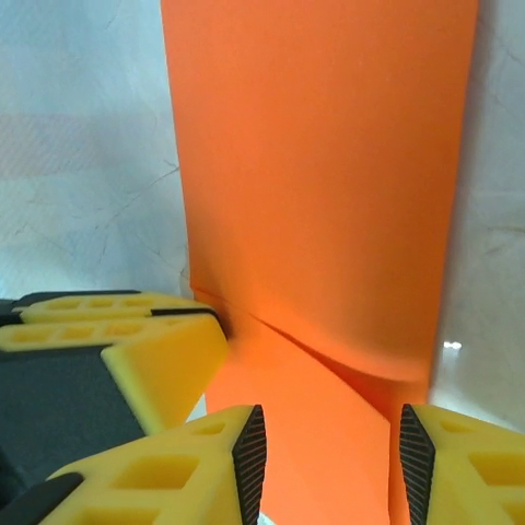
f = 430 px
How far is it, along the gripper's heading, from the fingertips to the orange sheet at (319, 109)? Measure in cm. 3.8 centimeters
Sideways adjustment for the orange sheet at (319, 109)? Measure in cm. left by 0.3 centimeters
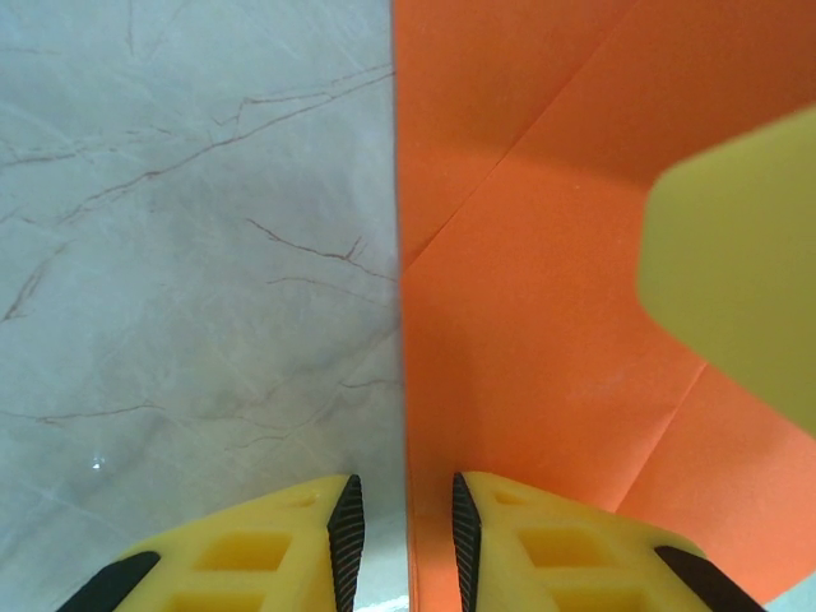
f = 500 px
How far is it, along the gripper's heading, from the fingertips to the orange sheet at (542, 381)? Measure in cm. 1.1 centimeters
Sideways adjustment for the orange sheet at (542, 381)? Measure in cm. right by 2.6 centimeters
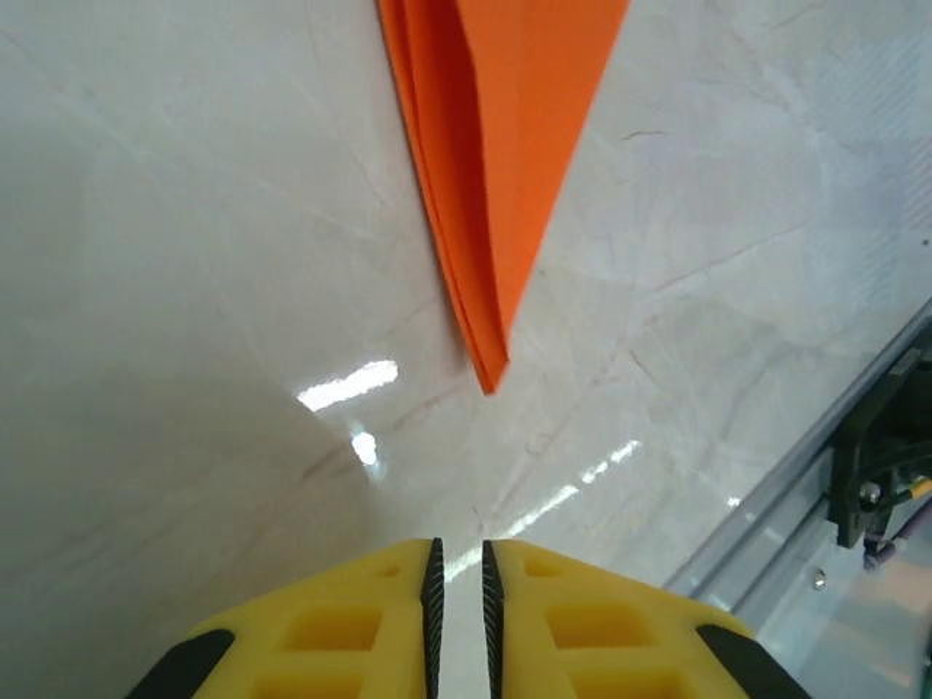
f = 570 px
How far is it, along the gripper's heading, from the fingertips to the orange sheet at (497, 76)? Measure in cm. 4.0 centimeters
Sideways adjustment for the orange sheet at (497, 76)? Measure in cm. right by 0.6 centimeters
